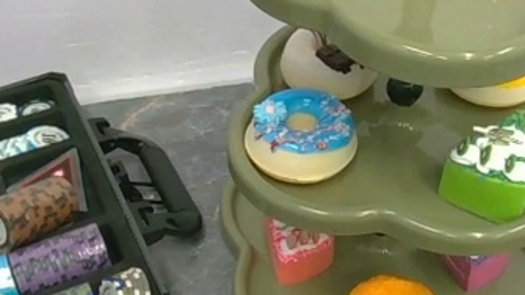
If I poke the right side of the blue donut, as seen in the image, does it move closer to the green cake?
Answer:
No.
Which direction, as seen by the camera, would carry the blue donut away from the green cake rather than toward it: left or right?
Answer:
Left.
